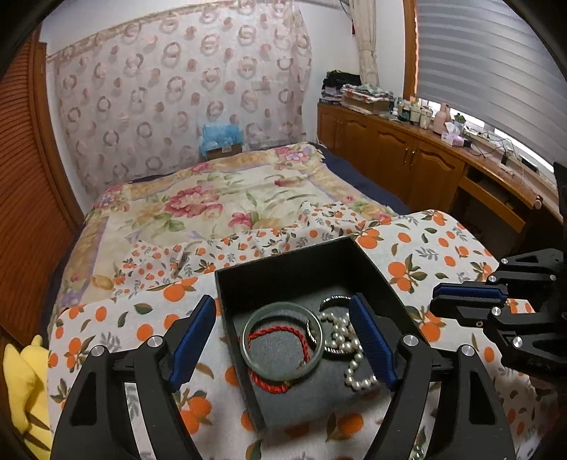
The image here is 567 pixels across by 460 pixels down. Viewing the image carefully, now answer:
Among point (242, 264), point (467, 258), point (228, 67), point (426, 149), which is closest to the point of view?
point (242, 264)

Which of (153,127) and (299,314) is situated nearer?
(299,314)

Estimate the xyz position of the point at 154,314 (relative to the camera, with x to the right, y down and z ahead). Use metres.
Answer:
(-0.138, 0.079, 0.195)

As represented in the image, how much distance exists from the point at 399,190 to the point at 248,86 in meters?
1.50

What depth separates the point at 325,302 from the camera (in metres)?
0.20

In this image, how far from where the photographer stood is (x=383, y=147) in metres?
1.36

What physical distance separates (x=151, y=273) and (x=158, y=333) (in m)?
0.47

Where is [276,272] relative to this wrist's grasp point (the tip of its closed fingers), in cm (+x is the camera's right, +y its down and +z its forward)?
(-0.5, -0.7, 5.8)

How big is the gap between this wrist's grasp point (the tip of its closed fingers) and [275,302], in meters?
0.06

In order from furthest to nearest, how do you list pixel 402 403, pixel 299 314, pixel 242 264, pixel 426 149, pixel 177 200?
pixel 426 149 → pixel 177 200 → pixel 299 314 → pixel 242 264 → pixel 402 403

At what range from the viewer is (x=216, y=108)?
1553 mm

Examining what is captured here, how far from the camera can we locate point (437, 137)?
1.01 metres

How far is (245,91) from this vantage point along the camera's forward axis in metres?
1.54

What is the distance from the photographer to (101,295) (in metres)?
0.47

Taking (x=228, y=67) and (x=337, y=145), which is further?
(x=337, y=145)

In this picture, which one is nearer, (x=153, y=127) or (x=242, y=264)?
(x=242, y=264)

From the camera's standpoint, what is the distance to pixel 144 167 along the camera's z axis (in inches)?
61.37

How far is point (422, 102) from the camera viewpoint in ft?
4.14

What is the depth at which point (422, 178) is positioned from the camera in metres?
1.13

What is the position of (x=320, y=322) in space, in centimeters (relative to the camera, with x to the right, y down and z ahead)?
(3.5, 7.7, 19.3)

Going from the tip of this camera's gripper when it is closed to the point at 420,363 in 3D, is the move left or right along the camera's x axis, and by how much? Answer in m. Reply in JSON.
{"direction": "right", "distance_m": 0.049}

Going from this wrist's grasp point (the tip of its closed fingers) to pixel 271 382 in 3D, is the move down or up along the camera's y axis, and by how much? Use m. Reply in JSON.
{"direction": "down", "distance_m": 0.080}

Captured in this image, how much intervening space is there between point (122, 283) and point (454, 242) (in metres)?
0.82

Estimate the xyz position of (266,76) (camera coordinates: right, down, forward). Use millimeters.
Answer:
(-143, -1424, 1497)

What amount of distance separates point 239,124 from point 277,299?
1901mm

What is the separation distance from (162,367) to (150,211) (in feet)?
3.29

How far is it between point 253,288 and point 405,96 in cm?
201.1
